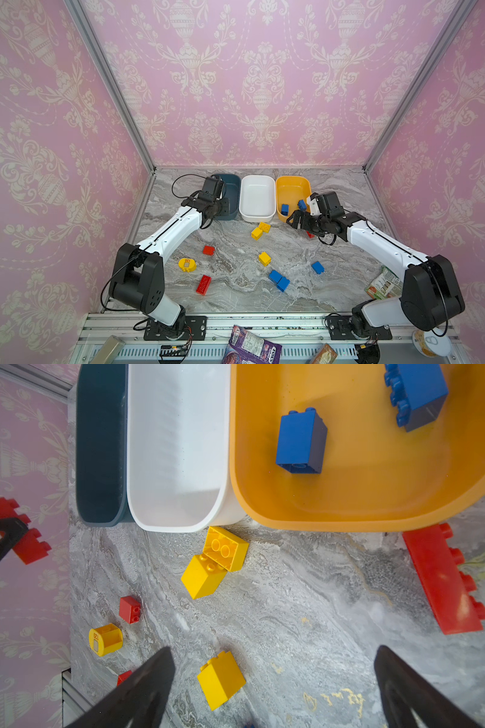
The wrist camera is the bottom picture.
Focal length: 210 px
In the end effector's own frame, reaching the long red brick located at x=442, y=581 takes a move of 10.7 centimeters right, 1.0 centimeters up and 4.0 centimeters forward.
